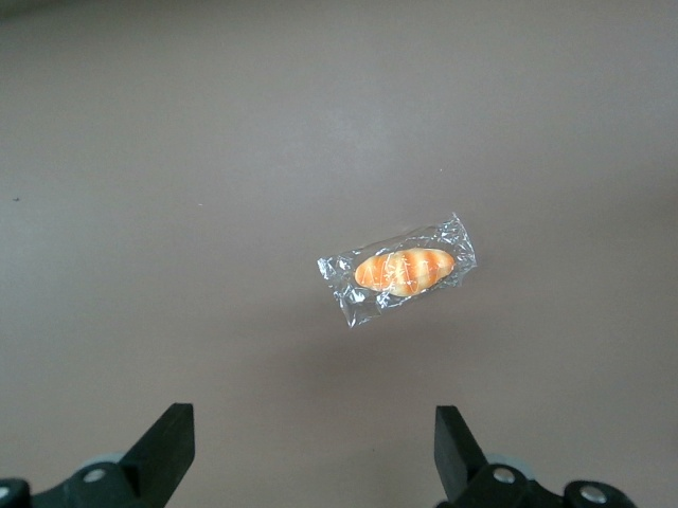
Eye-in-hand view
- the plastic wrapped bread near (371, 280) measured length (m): 0.203
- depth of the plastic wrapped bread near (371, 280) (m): 0.571
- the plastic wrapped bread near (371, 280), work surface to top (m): 0.024
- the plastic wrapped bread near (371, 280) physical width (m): 0.088
